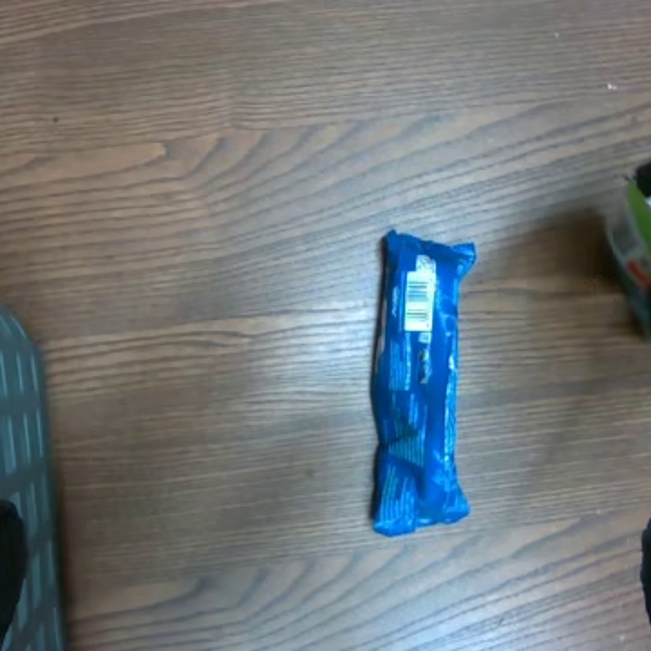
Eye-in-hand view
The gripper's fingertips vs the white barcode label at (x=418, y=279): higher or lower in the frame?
Lower.
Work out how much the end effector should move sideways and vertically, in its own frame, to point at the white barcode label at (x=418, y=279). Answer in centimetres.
5.8 cm to the right, 6.3 cm down.
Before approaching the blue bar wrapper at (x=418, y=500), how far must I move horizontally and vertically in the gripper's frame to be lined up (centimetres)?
5.8 cm to the right, 18.7 cm down.
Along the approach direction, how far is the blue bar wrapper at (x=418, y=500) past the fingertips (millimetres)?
212 mm.
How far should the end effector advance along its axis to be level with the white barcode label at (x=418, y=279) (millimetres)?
275 mm.
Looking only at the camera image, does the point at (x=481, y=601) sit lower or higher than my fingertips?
Lower.
